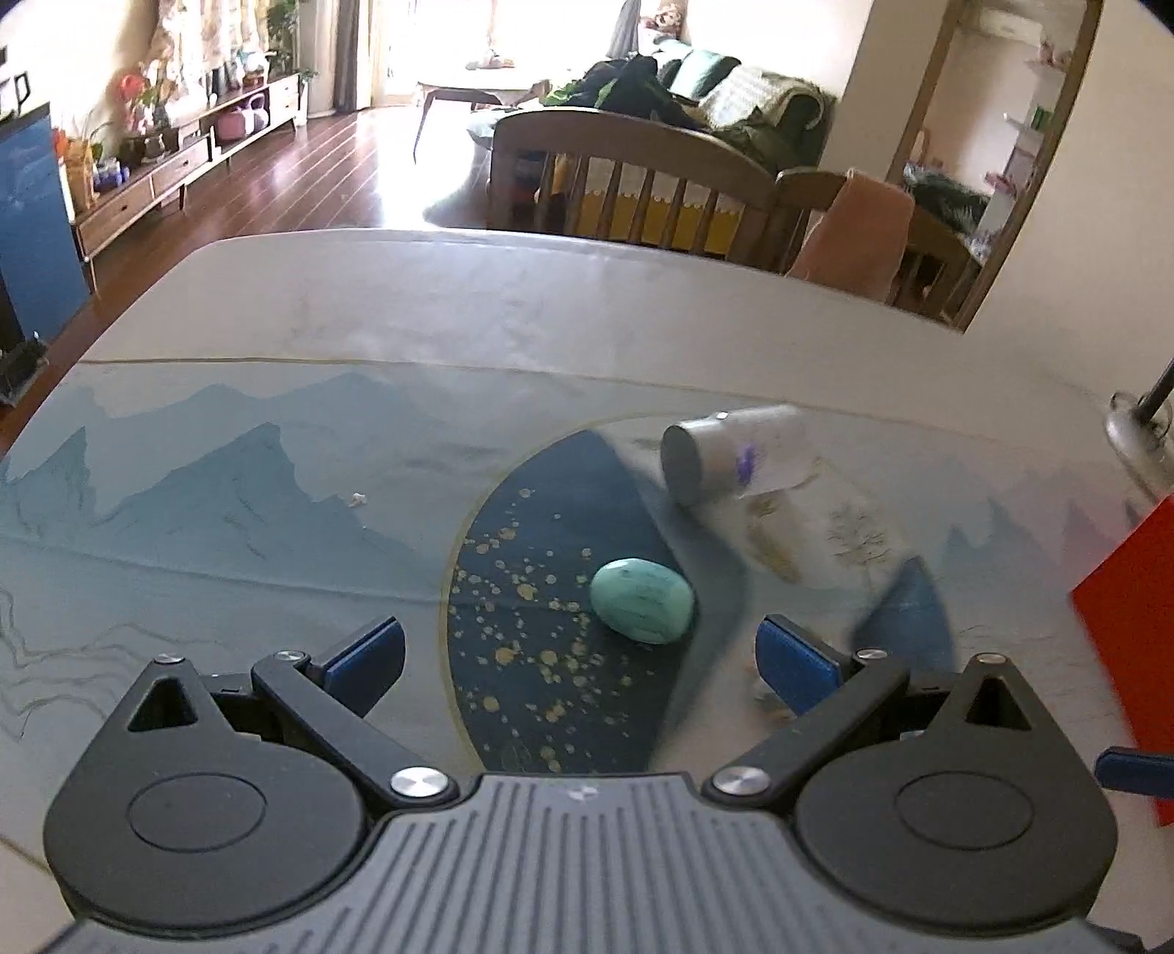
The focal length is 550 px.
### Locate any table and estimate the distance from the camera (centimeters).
(441, 294), 34 cm

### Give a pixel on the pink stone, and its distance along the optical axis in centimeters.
There isn't a pink stone in this view.

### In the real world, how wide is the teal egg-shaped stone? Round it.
I'd estimate 4 cm.

